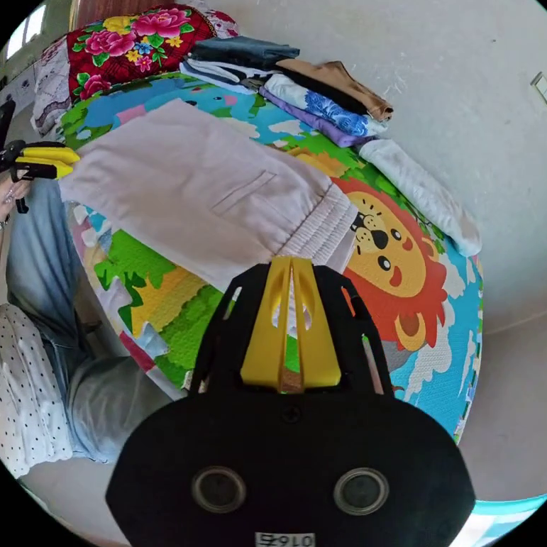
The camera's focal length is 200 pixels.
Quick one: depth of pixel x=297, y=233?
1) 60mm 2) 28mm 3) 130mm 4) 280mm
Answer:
4
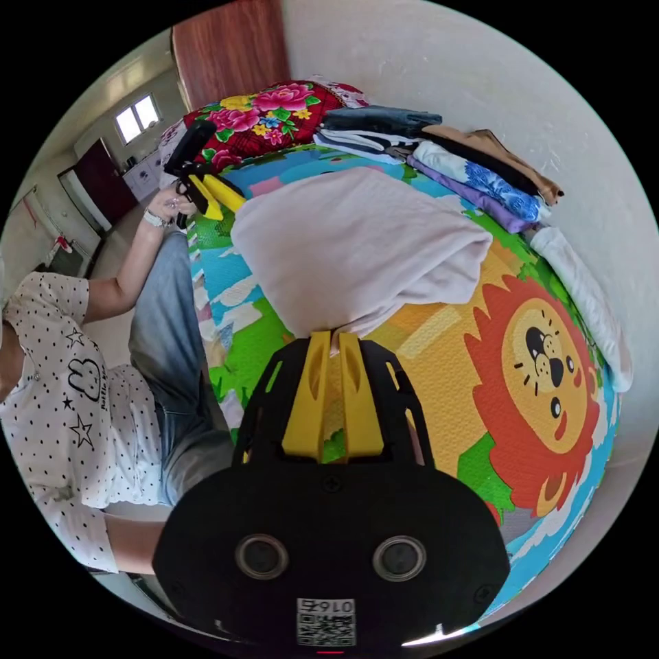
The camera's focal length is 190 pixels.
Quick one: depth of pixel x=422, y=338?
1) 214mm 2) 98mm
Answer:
1
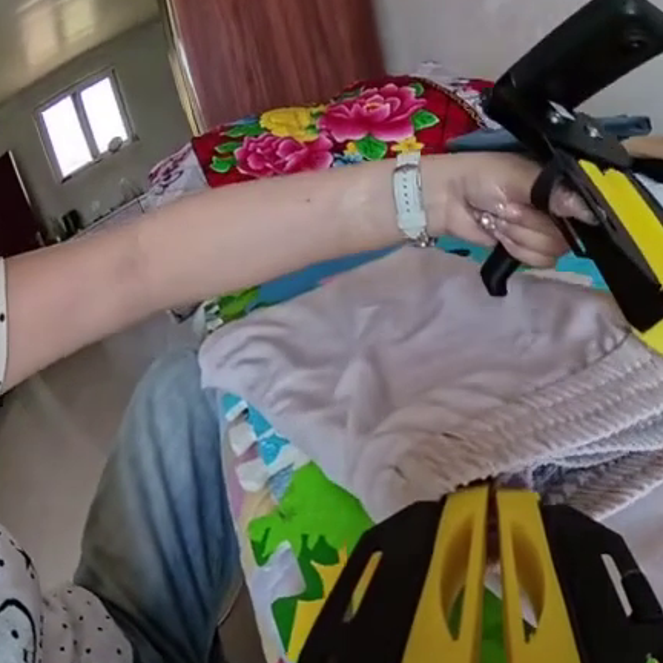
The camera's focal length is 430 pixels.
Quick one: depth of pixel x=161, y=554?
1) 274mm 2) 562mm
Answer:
2
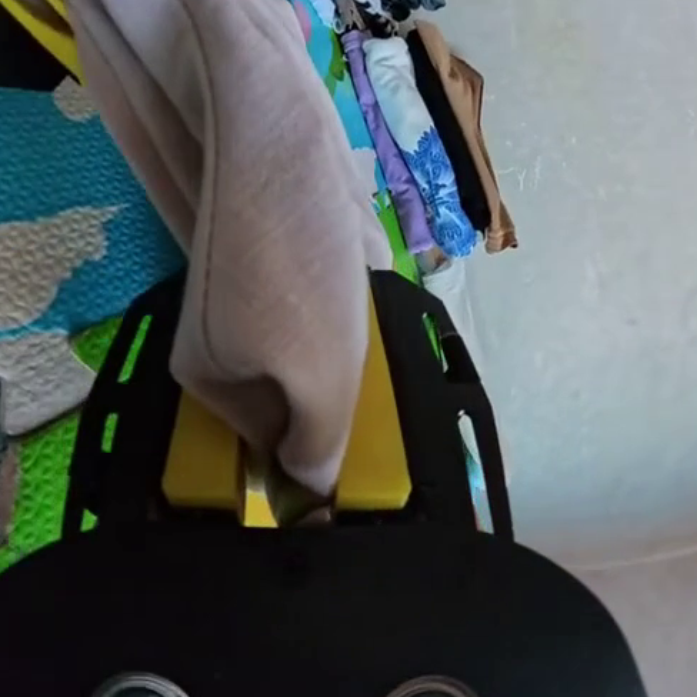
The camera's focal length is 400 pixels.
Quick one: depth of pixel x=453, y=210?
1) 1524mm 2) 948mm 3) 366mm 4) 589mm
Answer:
4
